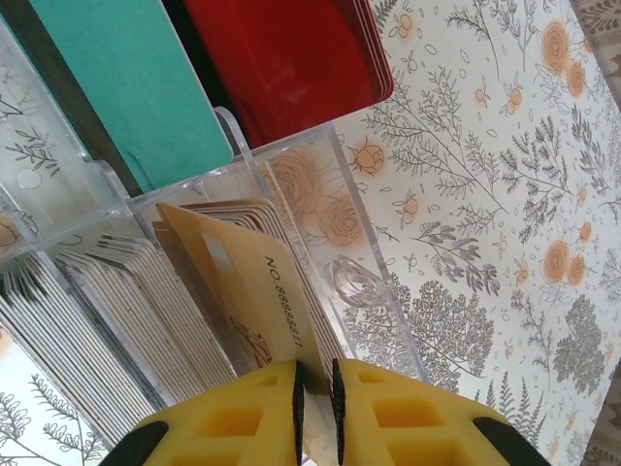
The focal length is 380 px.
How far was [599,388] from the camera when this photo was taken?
42.7cm

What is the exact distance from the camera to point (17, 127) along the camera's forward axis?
0.136 metres

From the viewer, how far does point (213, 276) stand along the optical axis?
3.92 inches

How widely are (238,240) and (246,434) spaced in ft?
0.125

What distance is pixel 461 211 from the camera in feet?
0.880

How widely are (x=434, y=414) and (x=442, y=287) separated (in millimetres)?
214

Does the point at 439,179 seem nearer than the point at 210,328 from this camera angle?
No

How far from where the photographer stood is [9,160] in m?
0.136

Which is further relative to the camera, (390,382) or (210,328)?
(210,328)

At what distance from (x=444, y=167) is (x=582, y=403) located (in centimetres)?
34.5

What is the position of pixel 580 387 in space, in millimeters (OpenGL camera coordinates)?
(288, -167, -403)

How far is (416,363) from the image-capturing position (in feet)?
0.862

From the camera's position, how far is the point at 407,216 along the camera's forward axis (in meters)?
0.242

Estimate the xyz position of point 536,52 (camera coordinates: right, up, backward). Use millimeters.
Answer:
(174, 140, -293)

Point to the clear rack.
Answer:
(325, 189)

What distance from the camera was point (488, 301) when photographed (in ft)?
0.977

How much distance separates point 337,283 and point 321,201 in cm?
4.9

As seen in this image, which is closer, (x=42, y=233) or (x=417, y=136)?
(x=42, y=233)
